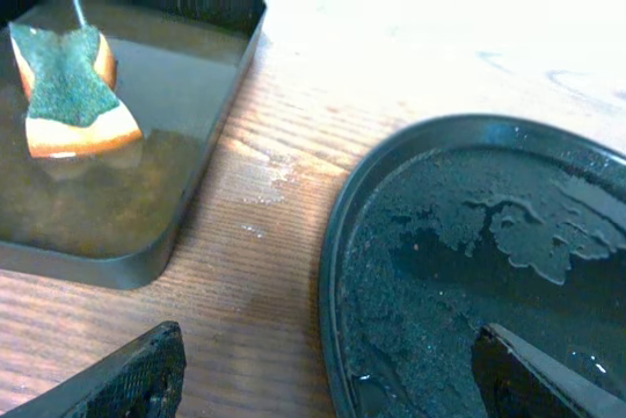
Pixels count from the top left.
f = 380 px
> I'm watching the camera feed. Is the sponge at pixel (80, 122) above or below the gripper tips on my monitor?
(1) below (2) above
2
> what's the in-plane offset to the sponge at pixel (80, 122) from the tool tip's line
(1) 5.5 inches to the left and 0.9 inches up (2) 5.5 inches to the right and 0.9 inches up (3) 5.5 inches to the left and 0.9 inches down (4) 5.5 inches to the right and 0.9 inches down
1
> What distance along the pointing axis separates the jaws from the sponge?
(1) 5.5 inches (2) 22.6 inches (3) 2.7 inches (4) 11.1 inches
1
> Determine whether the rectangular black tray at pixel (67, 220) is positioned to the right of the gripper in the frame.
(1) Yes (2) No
2
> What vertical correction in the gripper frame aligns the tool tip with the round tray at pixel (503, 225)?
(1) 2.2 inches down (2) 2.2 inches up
1
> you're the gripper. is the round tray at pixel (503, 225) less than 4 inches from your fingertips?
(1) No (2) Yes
1
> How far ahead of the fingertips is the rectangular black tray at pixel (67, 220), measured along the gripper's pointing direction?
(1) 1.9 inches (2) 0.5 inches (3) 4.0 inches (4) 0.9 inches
3
